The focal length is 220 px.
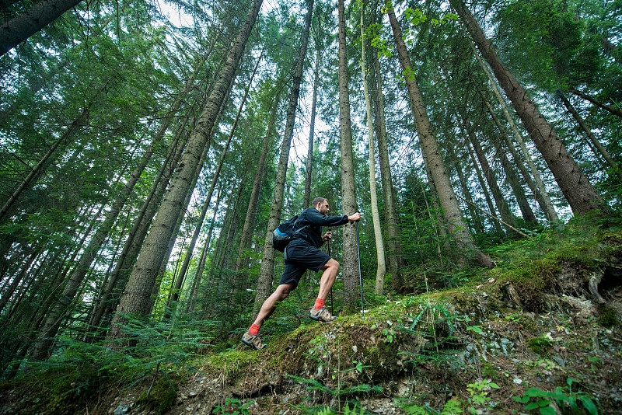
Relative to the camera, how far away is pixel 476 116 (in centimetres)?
900

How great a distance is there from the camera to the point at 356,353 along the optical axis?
92.4 inches

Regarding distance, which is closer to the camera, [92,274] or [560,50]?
[92,274]

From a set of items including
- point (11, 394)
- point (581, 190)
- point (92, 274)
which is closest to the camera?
point (11, 394)

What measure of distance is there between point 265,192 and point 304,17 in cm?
928

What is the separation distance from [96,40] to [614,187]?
15.5 meters

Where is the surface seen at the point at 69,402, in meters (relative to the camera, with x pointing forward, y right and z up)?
(2.19, -2.43, -1.97)

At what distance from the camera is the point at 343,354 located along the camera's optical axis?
2.38m

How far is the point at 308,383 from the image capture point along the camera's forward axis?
236 cm

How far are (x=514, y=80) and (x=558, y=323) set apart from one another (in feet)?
24.2

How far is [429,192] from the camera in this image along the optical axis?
416 inches

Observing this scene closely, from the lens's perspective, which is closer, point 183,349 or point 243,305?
point 183,349

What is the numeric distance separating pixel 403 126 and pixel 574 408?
1115cm

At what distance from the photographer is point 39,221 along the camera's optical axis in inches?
223

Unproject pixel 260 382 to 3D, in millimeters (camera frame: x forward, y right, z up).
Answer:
(2527, -593, -2043)

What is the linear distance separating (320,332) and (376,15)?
34.8 feet

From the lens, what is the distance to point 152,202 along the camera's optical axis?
858 centimetres

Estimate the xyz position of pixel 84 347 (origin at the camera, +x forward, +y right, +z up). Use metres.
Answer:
(2.35, -2.46, -1.52)

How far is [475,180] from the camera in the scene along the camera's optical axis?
13555mm

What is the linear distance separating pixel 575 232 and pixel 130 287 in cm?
696

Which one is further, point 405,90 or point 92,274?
point 405,90

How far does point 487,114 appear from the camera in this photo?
9.16m

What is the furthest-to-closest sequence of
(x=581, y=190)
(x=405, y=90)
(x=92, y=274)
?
1. (x=405, y=90)
2. (x=92, y=274)
3. (x=581, y=190)
